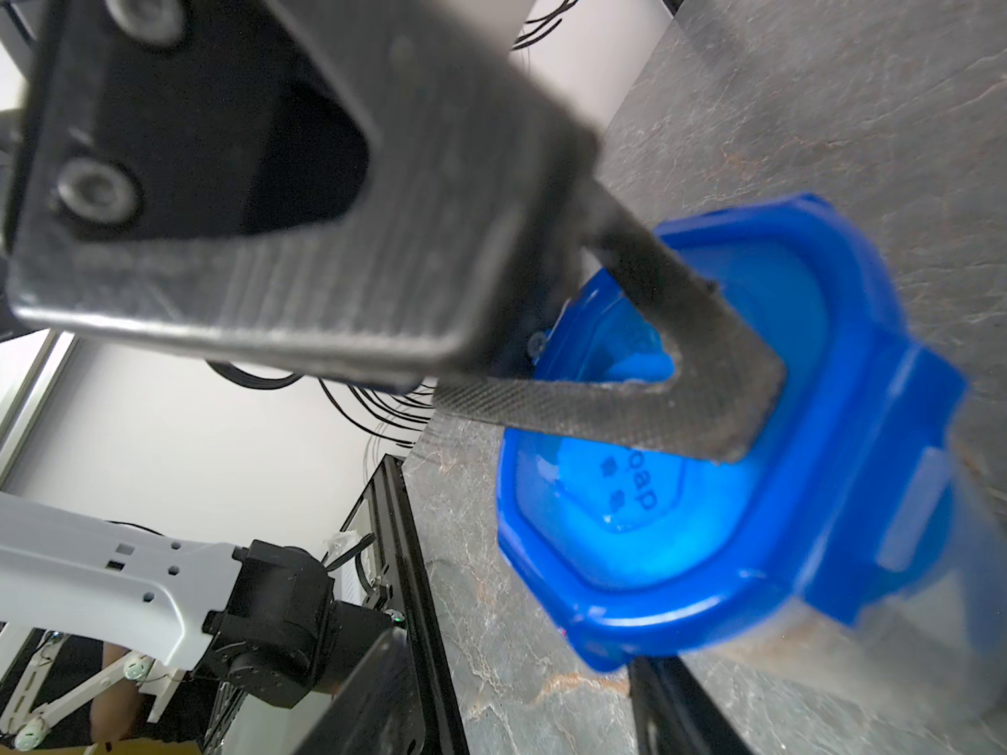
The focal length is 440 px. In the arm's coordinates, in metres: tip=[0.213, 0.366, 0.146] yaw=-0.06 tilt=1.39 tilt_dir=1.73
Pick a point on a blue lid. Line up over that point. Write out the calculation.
Blue lid: at (659, 550)
Going straight down, the gripper lands at: (816, 752)
Gap right in the image ≈ 0.042 m (measured in the arm's xy plane; from this camera angle, the point appears left of the landing spot)
Gap up in the image ≈ 0.002 m
Image right, in the arm's axes = (cos(yaw), sin(yaw)) = (cos(-0.06), sin(-0.06)) = (0.998, -0.060)
Image up, in the arm's axes = (-sin(yaw), cos(yaw)) = (0.060, 0.998)
Move = gap right * image right + gap up * image up = 0.042 * (0.998, -0.060) + 0.002 * (0.060, 0.998) = (0.042, -0.001) m
Target = tip + move = (0.213, 0.366) + (0.042, -0.001) = (0.255, 0.365) m
Distance to move = sqrt(0.042^2 + (-0.001)^2) = 0.042 m
Lined up before the move (within 0.02 m)? 0.042 >= 0.02, so no
